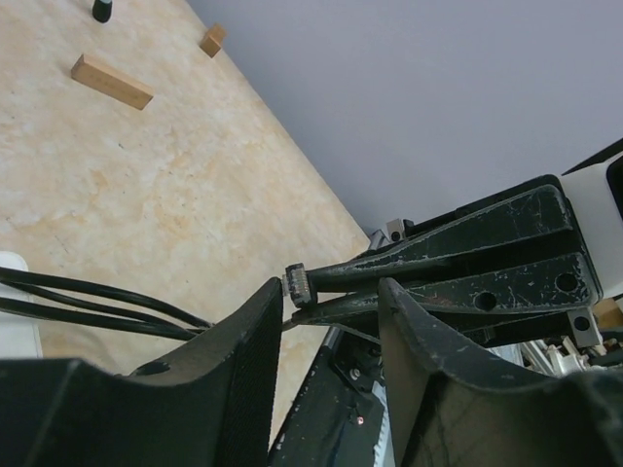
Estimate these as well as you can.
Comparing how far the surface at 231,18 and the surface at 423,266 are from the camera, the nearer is the surface at 423,266.
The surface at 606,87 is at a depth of 64.0 cm.
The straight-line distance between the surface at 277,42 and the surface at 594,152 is 58.4 cm.
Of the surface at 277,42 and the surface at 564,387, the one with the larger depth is the surface at 277,42.
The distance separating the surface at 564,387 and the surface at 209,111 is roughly 60.9 cm.
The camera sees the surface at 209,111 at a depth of 59.2 cm.
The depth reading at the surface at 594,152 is 67.9 cm.
